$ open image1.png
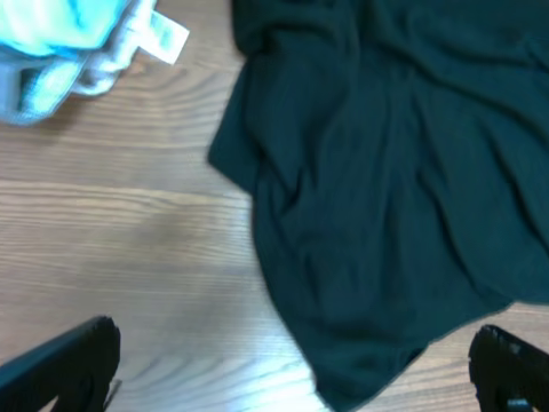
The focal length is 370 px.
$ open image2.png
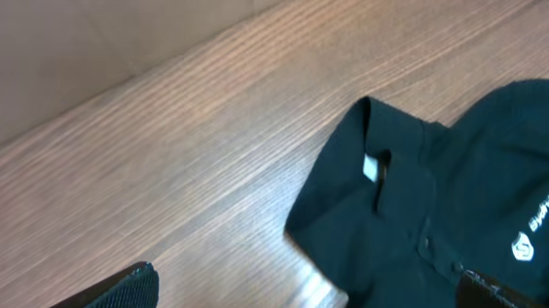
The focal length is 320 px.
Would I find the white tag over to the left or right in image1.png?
left
